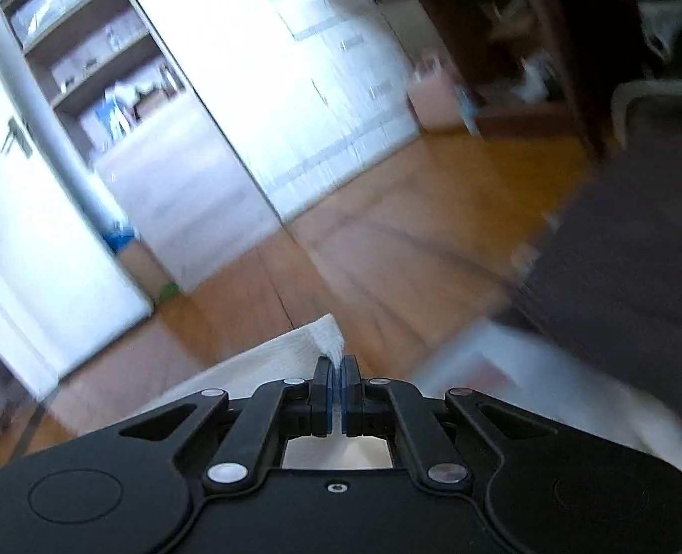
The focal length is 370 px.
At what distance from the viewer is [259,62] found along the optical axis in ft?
3.766

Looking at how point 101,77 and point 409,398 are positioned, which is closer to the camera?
point 409,398

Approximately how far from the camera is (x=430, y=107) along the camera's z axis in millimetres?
1222

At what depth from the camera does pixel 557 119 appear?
71.0 centimetres

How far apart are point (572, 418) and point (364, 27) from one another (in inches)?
56.61

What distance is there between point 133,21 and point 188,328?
4.036ft

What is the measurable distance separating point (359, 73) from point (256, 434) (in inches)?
56.09

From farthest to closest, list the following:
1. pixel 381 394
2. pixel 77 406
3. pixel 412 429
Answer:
pixel 77 406, pixel 381 394, pixel 412 429

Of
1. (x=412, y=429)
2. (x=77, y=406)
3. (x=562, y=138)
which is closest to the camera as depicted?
(x=412, y=429)

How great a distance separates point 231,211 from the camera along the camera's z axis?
128.4cm

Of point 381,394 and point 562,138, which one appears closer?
point 381,394

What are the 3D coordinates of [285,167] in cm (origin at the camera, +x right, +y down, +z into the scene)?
(-19.7, -39.0, 129.4)

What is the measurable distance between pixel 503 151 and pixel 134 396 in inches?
42.62

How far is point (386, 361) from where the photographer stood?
1.475 feet

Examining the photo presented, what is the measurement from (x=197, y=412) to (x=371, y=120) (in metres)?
1.391

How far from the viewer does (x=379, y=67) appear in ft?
4.141

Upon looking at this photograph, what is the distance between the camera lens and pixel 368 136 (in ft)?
4.374

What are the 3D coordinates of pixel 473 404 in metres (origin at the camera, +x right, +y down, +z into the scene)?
(0.032, 0.030, 0.083)

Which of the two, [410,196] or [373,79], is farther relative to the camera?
[373,79]

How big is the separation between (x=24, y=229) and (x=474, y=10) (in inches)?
72.47

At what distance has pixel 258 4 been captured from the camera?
3.509ft

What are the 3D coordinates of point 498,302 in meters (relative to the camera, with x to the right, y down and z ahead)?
(0.188, 0.030, 0.422)

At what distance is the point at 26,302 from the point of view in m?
1.235
